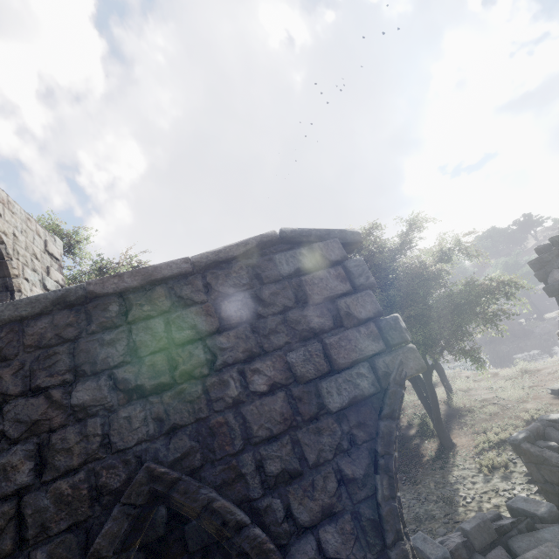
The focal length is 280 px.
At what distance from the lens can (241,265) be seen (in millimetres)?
3701

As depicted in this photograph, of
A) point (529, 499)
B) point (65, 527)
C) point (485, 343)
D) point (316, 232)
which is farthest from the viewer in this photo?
point (485, 343)

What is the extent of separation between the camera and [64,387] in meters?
2.85

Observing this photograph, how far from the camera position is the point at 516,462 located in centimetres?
951

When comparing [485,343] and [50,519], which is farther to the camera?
[485,343]

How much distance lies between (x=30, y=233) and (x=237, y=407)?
7.68m

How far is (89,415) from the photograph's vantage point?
9.10ft

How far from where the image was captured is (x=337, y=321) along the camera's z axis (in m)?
3.52

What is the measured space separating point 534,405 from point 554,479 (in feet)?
27.0

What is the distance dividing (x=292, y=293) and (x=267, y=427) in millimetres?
1553

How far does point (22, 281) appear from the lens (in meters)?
6.28

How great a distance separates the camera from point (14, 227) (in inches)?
259

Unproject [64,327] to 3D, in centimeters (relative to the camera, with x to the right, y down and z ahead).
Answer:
(-238, 54, 309)

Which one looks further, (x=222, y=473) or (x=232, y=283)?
(x=232, y=283)

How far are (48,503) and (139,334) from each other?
159 cm

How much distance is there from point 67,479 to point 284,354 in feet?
7.59

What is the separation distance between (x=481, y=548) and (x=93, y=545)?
6.51 metres

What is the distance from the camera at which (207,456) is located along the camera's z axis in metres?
2.75

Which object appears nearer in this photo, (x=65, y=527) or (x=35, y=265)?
(x=65, y=527)

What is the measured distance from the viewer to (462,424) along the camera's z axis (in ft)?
42.8

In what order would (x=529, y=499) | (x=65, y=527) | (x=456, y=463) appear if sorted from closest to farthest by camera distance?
1. (x=65, y=527)
2. (x=529, y=499)
3. (x=456, y=463)

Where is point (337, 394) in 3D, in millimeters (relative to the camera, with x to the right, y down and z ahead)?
(643, 1271, 3092)

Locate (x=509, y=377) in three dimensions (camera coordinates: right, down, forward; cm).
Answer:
(1369, 584, 1662)
